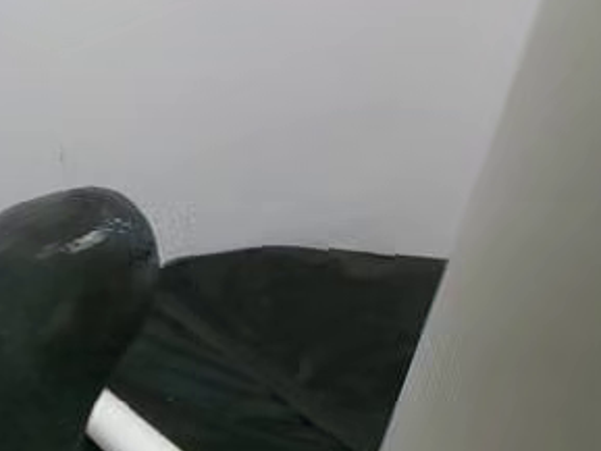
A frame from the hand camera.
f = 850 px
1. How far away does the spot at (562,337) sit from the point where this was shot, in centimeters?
6.2 centimeters
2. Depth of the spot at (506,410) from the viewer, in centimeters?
6.7 centimeters
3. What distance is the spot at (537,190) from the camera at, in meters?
0.063 meters
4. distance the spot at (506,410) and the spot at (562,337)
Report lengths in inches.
0.3 inches
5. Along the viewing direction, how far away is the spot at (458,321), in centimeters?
7.1 centimeters
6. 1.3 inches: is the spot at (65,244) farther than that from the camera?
yes
